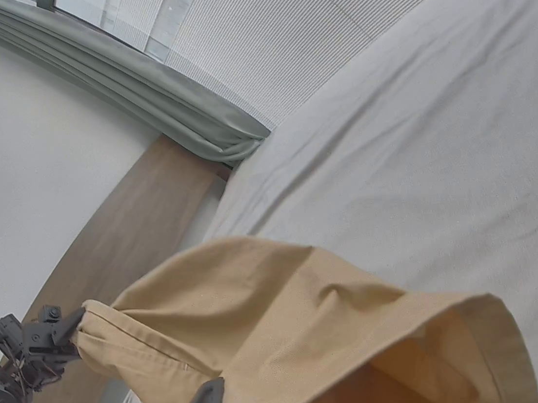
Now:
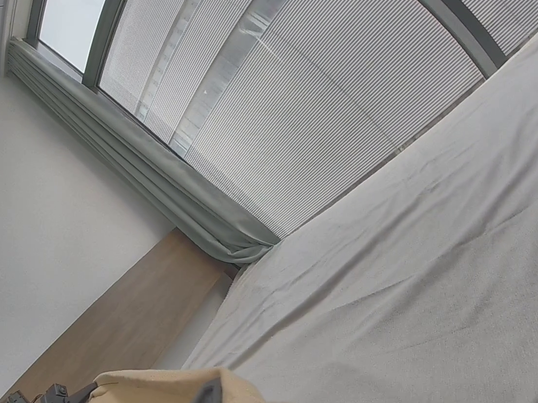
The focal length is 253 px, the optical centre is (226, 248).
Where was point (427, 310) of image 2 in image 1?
[443, 129]
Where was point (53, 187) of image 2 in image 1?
[26, 117]
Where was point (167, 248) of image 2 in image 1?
[155, 156]
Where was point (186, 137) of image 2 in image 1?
[161, 41]
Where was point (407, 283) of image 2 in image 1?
[417, 115]
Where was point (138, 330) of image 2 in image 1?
[139, 239]
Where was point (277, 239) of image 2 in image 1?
[268, 132]
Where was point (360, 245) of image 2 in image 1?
[360, 103]
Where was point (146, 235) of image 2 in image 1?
[132, 145]
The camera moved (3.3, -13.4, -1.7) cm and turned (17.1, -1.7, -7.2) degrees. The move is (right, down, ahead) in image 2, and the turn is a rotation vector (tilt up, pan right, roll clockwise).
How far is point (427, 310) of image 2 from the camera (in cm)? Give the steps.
Same point in image 1: (443, 129)
Lens distortion: too large to triangulate
Depth by eye ≈ 30.4 cm
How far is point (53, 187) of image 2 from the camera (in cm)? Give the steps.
Same point in image 1: (26, 117)
Lens distortion: too large to triangulate
Depth by eye ≈ 126.7 cm
